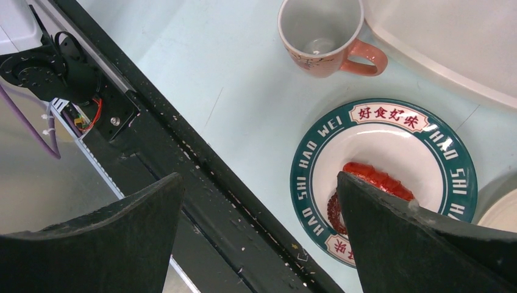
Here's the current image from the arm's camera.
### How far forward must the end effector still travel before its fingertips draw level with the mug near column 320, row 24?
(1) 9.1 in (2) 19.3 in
1

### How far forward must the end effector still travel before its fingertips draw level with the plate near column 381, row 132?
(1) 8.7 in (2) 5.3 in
2

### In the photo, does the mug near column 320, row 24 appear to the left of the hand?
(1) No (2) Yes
1

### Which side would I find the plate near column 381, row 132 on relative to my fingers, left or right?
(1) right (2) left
1

